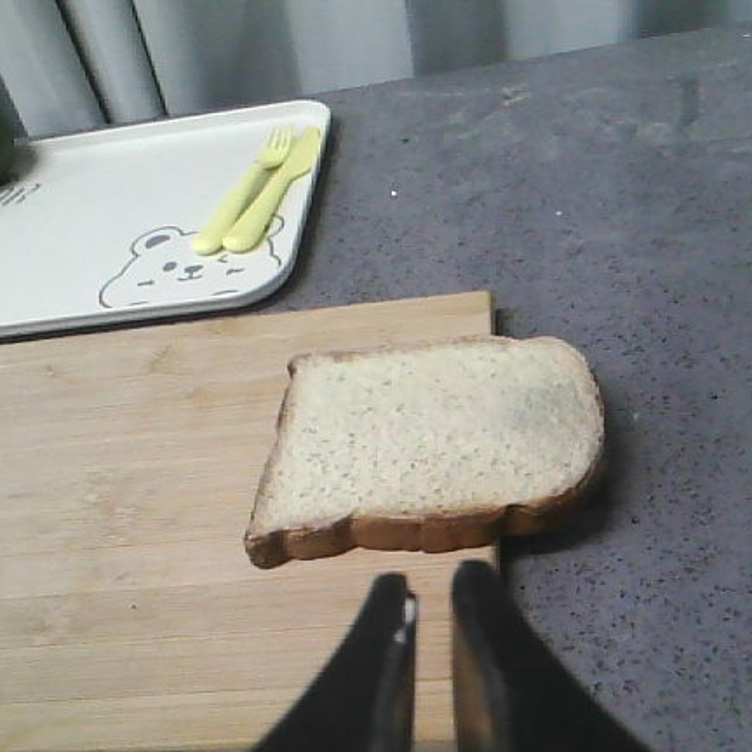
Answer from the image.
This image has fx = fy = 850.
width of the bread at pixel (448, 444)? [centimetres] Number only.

13.5

